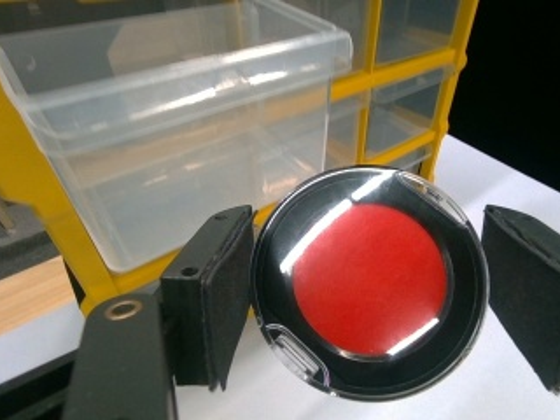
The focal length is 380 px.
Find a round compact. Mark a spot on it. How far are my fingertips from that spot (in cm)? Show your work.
Where the fingertips would meet: at (359, 235), depth ~ 11.4 cm
Round compact: at (370, 270), depth ~ 8.4 cm
Ahead = object depth - fingertip depth = 8.4 - 11.4 = -3.0 cm
Right of the fingertips ~ 0.0 cm
Down from the fingertips ~ 0.6 cm
Distance = sqrt(ahead**2 + right**2 + down**2) = sqrt((-3.0)**2 + 0.0**2 + 0.6**2) = 3.1 cm
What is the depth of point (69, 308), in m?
0.383
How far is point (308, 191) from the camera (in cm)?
9.2
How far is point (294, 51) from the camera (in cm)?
15.1
